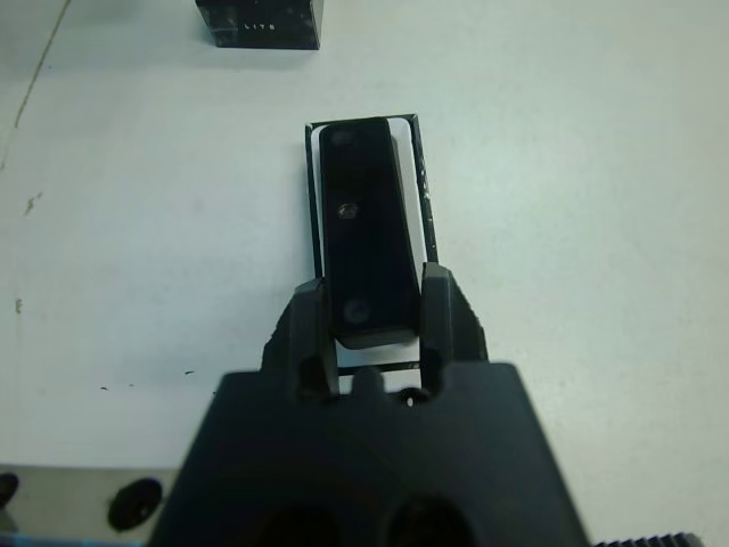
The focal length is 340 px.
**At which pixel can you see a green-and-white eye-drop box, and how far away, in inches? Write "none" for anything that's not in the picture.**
none

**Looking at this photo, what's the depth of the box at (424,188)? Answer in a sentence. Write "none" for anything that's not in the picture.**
The camera is separated from the box at (424,188) by 5.5in.

